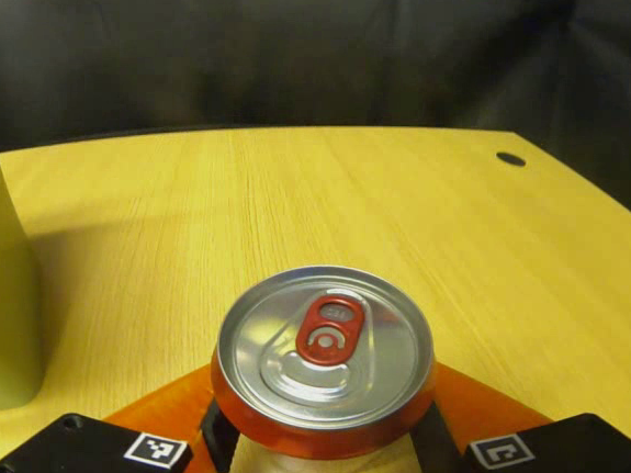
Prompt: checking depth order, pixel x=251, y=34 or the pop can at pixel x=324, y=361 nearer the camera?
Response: pop can at pixel x=324, y=361

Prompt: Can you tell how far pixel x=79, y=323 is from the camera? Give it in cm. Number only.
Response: 20.3

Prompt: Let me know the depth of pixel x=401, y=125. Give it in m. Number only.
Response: 0.665

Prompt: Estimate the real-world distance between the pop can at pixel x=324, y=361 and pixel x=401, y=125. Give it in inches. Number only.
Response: 26.3

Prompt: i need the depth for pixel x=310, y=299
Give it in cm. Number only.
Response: 10.6

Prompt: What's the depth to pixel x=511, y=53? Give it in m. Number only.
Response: 0.521

